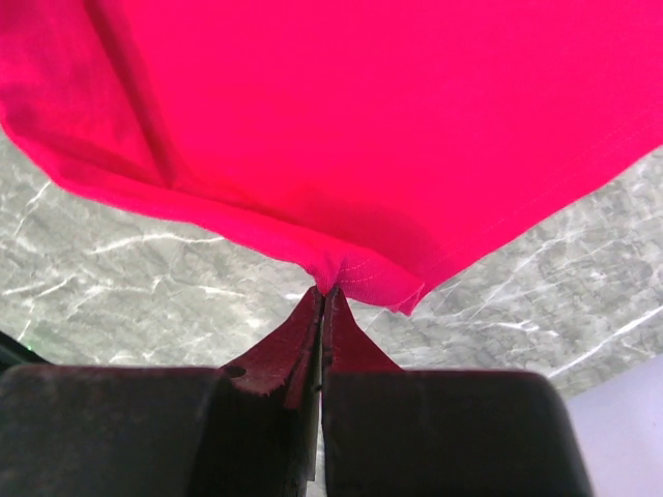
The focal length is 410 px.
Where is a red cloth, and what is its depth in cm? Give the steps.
Position in the image: (371, 144)
Opposite edges: (29, 155), (640, 155)
Apparent span = 640 − 29 = 611 px
True span ≈ 26.9 cm
Distance from the camera = focal length × true span ÷ apparent span = 410 × 26.9 ÷ 611 = 18.1 cm
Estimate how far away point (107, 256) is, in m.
0.208
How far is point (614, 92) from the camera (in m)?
0.180
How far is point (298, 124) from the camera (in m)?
0.175
